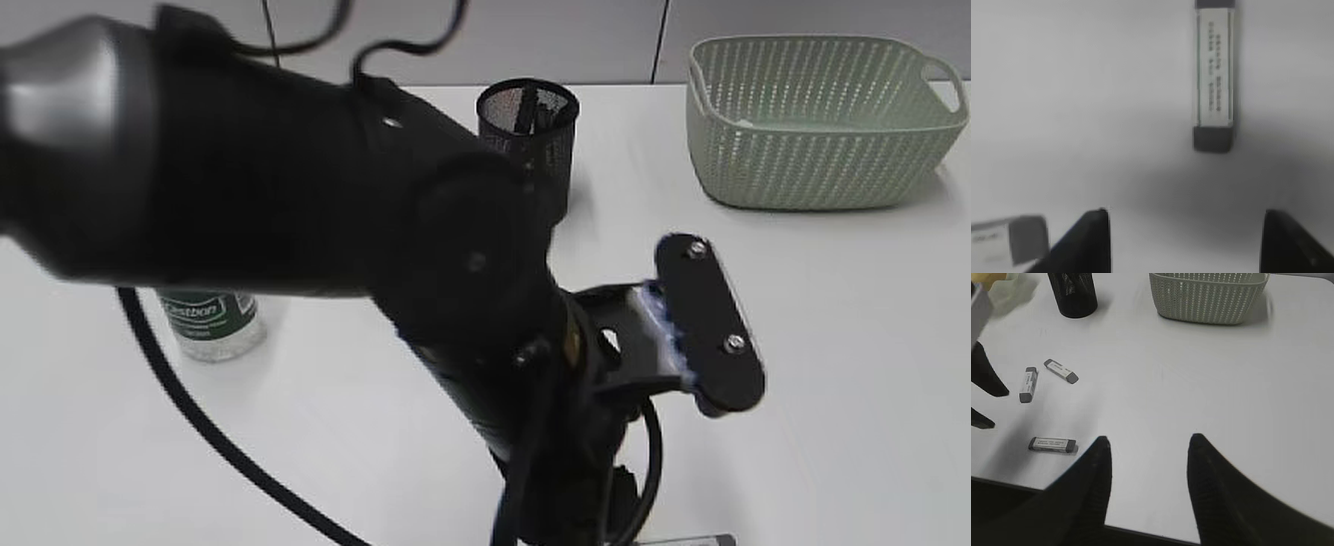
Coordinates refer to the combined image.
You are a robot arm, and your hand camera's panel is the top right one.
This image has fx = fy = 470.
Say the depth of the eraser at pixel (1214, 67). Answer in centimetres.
About 18 centimetres
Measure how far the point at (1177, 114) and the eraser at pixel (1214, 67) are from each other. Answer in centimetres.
About 2 centimetres
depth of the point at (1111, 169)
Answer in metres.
About 0.19 metres
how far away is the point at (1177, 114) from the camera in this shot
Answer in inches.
About 7 inches
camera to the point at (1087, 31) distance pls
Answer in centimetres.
About 19 centimetres
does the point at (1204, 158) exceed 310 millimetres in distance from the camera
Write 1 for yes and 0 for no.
0
